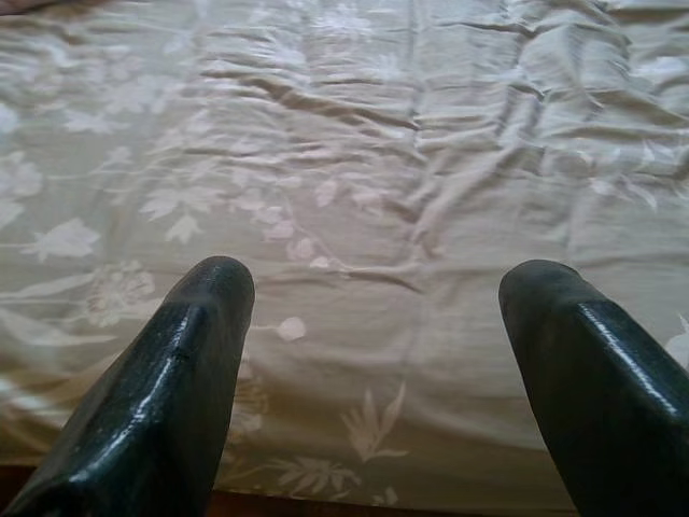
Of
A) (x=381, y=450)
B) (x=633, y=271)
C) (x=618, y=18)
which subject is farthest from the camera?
(x=618, y=18)

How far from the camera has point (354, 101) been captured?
0.485m

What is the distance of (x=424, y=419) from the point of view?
32.2cm

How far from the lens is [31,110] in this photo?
17.78 inches

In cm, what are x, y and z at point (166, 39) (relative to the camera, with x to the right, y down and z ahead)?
(-21.7, -26.6, 53.0)

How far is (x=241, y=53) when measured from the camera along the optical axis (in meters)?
0.522

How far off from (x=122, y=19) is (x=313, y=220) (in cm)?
39.4

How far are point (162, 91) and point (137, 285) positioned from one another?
0.245m

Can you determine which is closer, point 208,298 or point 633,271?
point 208,298

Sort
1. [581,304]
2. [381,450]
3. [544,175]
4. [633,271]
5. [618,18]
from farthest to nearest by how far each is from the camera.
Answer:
[618,18]
[544,175]
[633,271]
[381,450]
[581,304]

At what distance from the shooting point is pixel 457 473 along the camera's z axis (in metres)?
0.337

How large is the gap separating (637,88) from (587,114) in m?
0.096

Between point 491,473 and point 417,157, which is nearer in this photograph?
point 491,473

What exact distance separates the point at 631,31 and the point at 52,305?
2.463 feet

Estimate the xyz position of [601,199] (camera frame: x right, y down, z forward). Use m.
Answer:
(0.254, -0.056, 0.422)

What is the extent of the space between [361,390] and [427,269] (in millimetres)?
118

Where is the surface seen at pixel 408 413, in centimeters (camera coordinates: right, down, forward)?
(4.8, 11.7, 32.2)

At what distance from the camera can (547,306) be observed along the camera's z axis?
0.080 meters

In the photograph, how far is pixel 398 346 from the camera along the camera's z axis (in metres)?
0.338

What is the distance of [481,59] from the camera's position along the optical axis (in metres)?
0.535

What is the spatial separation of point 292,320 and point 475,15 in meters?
0.499

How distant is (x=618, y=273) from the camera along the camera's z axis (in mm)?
378

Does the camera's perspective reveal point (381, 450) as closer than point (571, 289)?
No
